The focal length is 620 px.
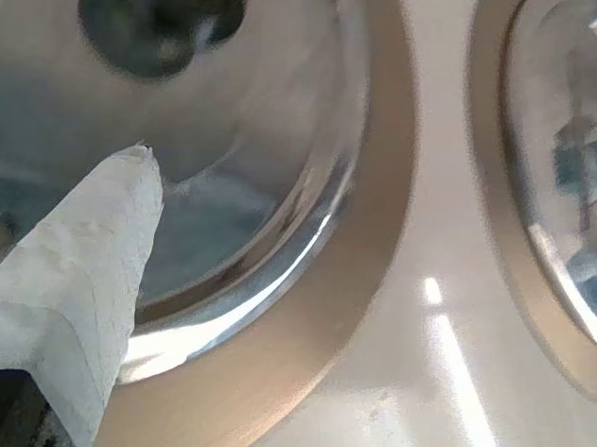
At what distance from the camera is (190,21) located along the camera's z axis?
0.725 feet

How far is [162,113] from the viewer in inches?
8.37

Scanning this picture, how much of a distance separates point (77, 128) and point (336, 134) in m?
0.104

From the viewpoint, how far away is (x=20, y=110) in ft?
0.607

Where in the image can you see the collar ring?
[321, 293]

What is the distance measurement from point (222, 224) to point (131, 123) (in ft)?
0.149

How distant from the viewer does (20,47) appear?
0.617 feet

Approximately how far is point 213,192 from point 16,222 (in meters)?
0.065

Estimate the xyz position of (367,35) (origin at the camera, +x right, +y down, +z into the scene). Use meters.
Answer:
(0.031, -0.085, 0.274)

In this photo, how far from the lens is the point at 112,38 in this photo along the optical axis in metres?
0.206

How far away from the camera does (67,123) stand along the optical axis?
0.632 ft

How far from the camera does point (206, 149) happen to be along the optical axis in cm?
22.1

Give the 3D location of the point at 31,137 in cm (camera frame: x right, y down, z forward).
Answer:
(-7.8, -2.6, 18.5)

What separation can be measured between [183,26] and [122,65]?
0.028 meters

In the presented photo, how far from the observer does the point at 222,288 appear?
212 mm

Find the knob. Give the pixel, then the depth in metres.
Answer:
(162, 2), 0.216 metres
